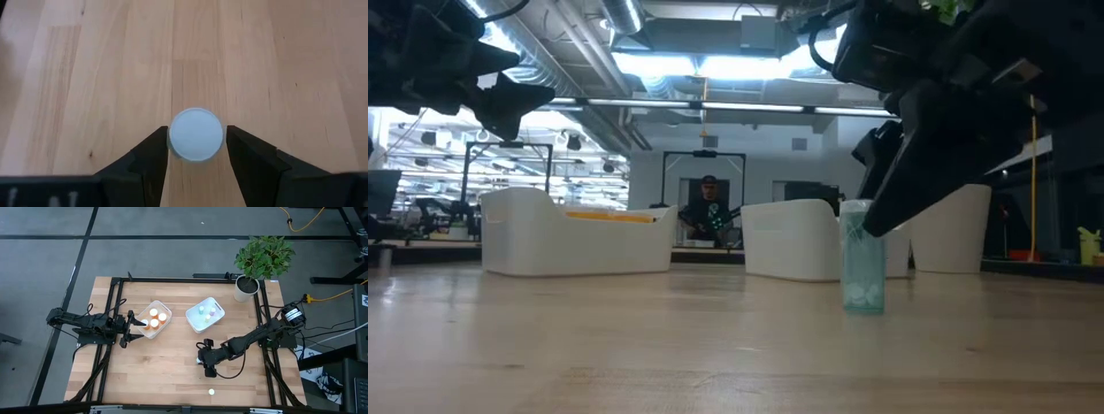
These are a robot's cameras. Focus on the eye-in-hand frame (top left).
Does the pale green bottle seen at (195, 134) fit in 4 cm of space side to side? Yes.
